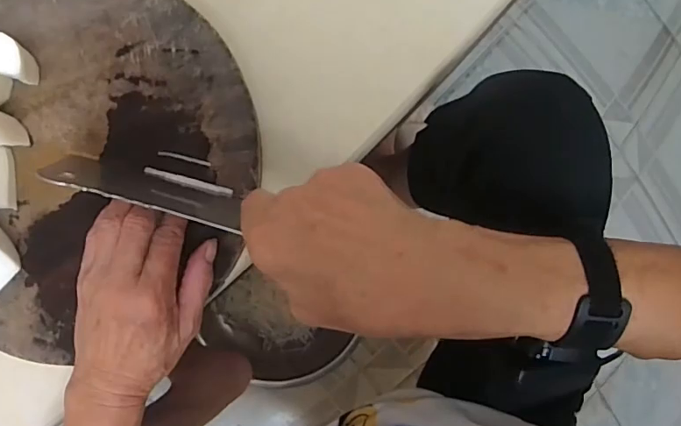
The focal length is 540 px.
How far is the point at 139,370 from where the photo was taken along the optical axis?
1.048 feet

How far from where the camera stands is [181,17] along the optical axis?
1.193 feet

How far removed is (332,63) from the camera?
0.413m

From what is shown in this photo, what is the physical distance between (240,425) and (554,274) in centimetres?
74.2

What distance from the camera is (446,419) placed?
396 millimetres

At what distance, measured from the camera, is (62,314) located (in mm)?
352

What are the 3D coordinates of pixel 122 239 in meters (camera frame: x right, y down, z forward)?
(-0.132, 0.017, 0.309)

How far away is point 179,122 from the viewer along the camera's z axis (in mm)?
362

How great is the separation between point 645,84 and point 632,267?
86.8 centimetres

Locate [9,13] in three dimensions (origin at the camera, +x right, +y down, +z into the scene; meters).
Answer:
(-0.257, -0.164, 0.352)

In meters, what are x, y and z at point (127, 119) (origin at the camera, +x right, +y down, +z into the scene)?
(-0.151, -0.068, 0.360)

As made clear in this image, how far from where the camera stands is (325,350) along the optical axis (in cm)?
88.0

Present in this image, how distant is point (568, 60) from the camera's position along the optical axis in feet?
3.026

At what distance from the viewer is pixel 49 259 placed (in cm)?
35.5
